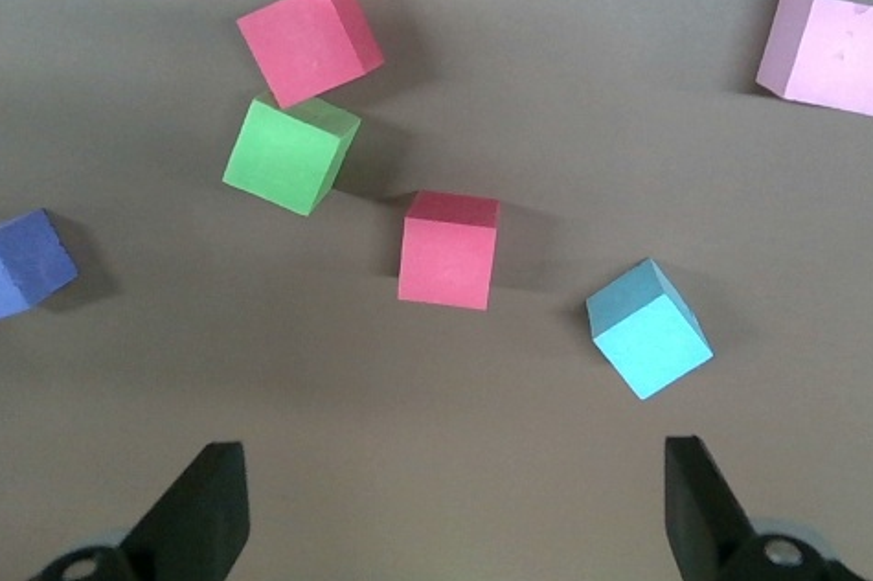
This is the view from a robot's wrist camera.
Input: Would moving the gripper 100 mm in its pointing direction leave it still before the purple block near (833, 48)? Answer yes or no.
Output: yes
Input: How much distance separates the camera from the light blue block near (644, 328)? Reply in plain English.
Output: The light blue block near (644, 328) sits about 471 mm away.
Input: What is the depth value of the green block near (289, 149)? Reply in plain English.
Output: Somewhere near 448 mm.
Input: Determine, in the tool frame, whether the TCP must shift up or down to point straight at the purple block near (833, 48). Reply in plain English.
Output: In the gripper frame, pointing straight at the purple block near (833, 48) requires the gripper to move up.
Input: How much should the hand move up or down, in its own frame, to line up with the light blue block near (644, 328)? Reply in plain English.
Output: The up/down move of the end effector in its own frame that lines it up with the light blue block near (644, 328) is 68 mm down.
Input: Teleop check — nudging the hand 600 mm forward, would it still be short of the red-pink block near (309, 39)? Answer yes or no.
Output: no
